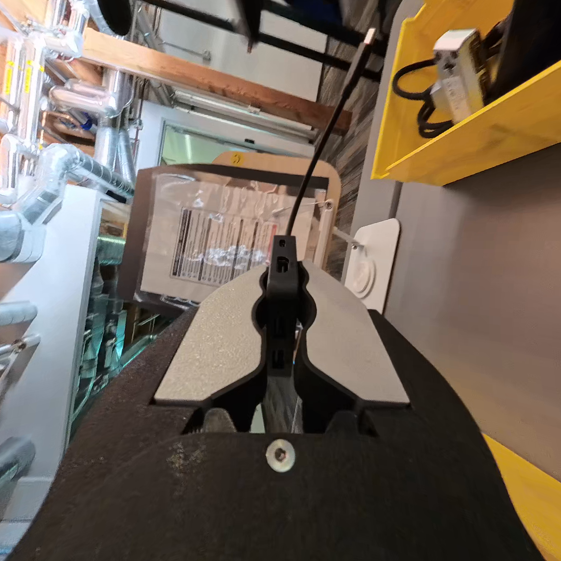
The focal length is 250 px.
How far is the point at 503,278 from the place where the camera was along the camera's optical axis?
24.5cm

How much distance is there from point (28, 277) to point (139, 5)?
3060 mm

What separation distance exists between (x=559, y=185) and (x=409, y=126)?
19.1 cm

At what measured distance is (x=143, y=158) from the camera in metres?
3.634

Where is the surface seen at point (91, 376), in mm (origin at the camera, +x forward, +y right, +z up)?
(3371, -2553, -1308)

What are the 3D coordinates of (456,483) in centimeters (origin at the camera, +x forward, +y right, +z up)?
(4.8, 3.5, -4.0)

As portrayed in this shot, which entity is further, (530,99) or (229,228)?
(229,228)

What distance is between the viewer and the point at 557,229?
20.9cm

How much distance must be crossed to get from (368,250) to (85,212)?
2.887 metres

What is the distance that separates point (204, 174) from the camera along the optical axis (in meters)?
0.431

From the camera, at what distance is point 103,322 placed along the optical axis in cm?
349.9

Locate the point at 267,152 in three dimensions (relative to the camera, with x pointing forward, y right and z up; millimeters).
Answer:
(4068, -207, 2092)

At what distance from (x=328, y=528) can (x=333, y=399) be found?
2.8cm

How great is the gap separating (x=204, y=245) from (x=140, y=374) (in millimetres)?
387

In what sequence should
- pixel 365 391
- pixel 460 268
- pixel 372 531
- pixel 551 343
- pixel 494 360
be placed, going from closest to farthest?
pixel 372 531, pixel 365 391, pixel 551 343, pixel 494 360, pixel 460 268

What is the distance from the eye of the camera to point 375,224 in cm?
49.9

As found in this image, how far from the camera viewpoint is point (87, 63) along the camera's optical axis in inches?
106.46

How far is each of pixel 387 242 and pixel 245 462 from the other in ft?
1.504

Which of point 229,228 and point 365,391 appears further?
point 229,228

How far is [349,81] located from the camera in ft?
0.372

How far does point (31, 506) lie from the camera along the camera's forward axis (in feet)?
7.798

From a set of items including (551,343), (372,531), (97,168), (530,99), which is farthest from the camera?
(97,168)
